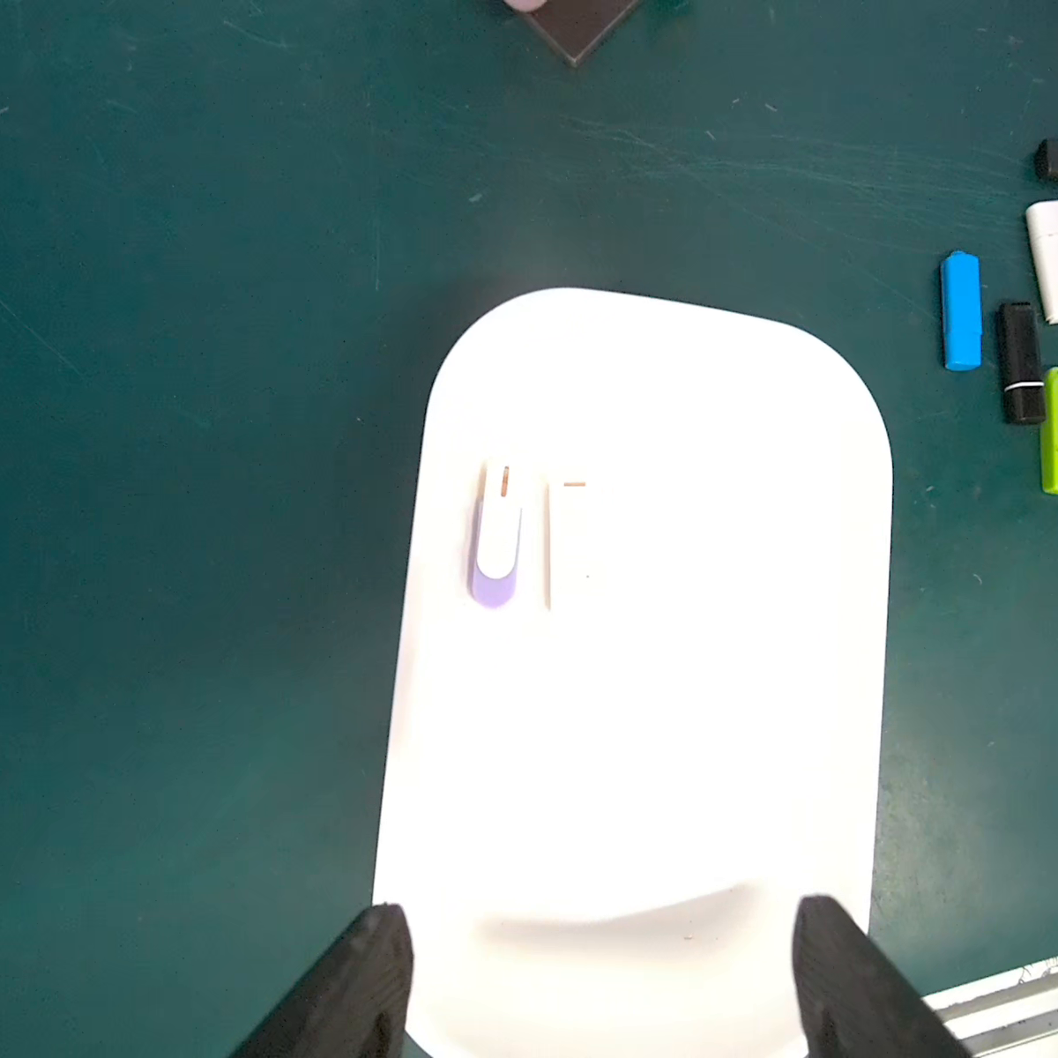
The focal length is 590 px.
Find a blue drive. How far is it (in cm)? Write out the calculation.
Pixel: (959, 273)
Endpoints: (959, 250), (964, 369)
Span in the image = √((964 − 959)² + (369 − 250)²) = 119 px
Actual span ≈ 5.4 cm
Depth = focal length × actual span ÷ span in the image = 590 × 5.4 ÷ 119 = 26.8 cm
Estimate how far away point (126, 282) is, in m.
0.242
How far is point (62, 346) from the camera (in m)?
0.238
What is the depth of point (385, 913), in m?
0.089
